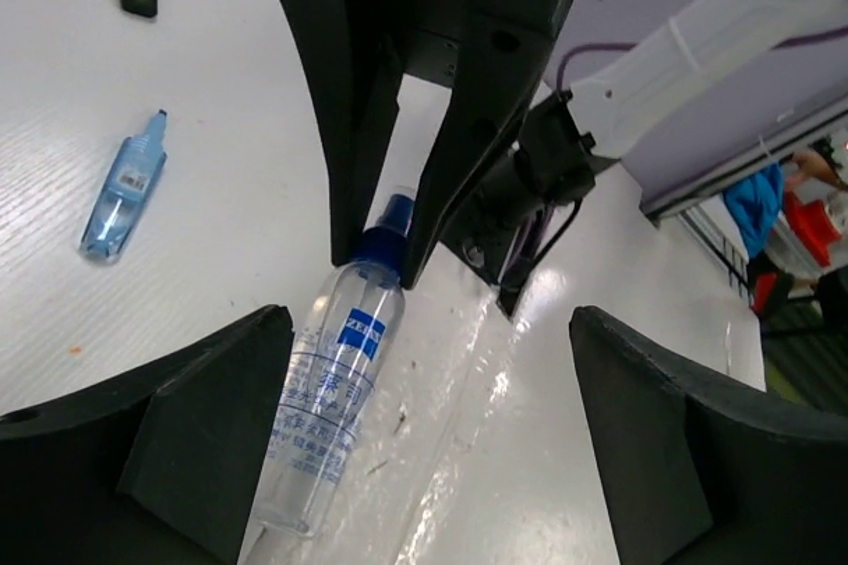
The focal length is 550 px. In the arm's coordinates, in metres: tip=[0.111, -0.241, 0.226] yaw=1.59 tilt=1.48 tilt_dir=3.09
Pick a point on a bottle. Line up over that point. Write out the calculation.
Bottle: at (327, 395)
Spot straight below the gripper: (361, 354)
Gap right in the picture ≈ -0.008 m
Gap up in the picture ≈ -0.014 m
Picture right, in the arm's axes = (cos(yaw), sin(yaw)) = (cos(1.59), sin(1.59)) = (-0.019, 1.000)
Picture up, in the arm's axes = (-sin(yaw), cos(yaw)) = (-1.000, -0.019)
Move = gap right · picture right + gap up · picture up = -0.008 · (-0.019, 1.000) + (-0.014) · (-1.000, -0.019) = (0.014, -0.008) m
Goal = tip + move = (0.111, -0.241) + (0.014, -0.008) = (0.125, -0.249) m
Length of the move = √(0.014² + (-0.008)²) = 0.016 m
Lined up to begin with (within 0.02 m)? 0.016 < 0.02, so yes
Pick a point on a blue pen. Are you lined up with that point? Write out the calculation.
Blue pen: at (122, 184)
Spot straight below the gripper: (361, 354)
Gap right in the picture ≈ -0.077 m
Gap up in the picture ≈ 0.146 m
Picture right, in the arm's axes = (cos(yaw), sin(yaw)) = (cos(1.59), sin(1.59)) = (-0.019, 1.000)
Picture up, in the arm's axes = (-sin(yaw), cos(yaw)) = (-1.000, -0.019)
Move = gap right · picture right + gap up · picture up = -0.077 · (-0.019, 1.000) + 0.146 · (-1.000, -0.019) = (-0.145, -0.080) m
Goal = tip + move = (0.111, -0.241) + (-0.145, -0.080) = (-0.034, -0.321) m
Length of the move = √((-0.145)² + (-0.080)²) = 0.166 m
Lined up (within 0.02 m)? 0.166 ≥ 0.02, so no
